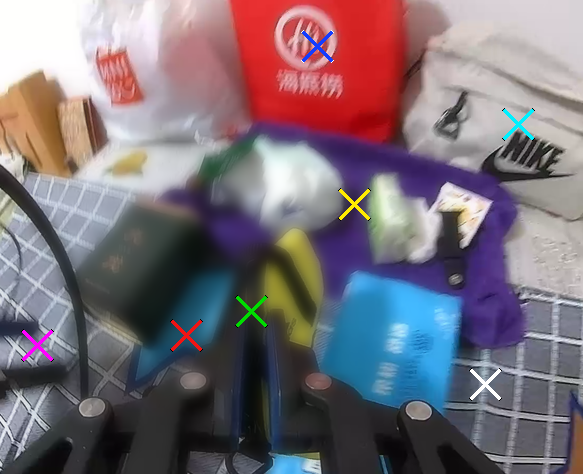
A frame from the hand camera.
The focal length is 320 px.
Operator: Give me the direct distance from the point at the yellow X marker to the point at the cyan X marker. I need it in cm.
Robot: approx. 23.4 centimeters
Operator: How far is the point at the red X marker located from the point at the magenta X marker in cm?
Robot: approx. 16.3 centimeters
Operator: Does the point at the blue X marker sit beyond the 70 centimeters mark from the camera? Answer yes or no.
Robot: no
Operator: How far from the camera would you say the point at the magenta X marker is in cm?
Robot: approx. 23.5 centimeters
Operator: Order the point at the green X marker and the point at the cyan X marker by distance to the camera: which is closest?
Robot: the point at the green X marker
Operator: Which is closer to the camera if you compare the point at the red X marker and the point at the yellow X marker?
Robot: the point at the red X marker
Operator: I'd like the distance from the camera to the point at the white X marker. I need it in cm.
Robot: approx. 21.0 centimeters
